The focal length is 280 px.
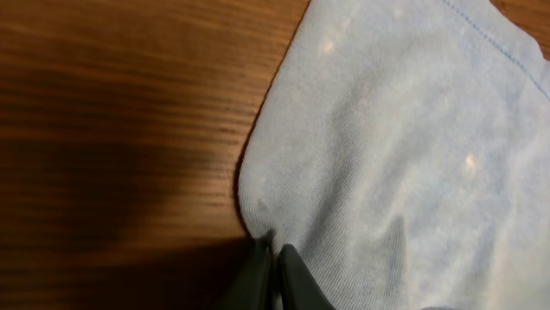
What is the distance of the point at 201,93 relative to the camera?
0.093m

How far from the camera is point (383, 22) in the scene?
0.371ft

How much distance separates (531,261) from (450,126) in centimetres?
8.6

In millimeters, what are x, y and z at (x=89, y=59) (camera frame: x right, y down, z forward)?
(-55, -28, 83)

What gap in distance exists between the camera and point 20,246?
78 mm

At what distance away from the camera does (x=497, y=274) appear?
133mm

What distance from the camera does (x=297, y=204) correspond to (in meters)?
0.100

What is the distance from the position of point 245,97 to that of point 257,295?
0.062 m

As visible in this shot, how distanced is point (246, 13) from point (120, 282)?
97mm

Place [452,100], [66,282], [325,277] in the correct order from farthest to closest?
1. [452,100]
2. [325,277]
3. [66,282]

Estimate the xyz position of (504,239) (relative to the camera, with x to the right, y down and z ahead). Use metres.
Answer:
(0.112, 0.041, 0.135)

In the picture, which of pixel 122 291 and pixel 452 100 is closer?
pixel 122 291

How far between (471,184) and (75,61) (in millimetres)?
162

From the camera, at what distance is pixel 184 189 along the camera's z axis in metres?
0.091

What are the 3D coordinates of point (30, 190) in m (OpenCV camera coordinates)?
(-0.069, 0.010, 0.079)

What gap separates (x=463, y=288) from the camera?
0.126m

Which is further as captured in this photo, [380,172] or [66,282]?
[380,172]

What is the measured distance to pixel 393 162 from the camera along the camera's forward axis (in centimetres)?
11.5

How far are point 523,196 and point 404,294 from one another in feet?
0.276

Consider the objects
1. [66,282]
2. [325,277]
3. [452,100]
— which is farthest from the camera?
[452,100]

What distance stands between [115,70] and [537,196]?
0.197 m

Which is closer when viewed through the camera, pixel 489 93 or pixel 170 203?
pixel 170 203

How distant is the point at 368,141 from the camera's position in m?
0.109
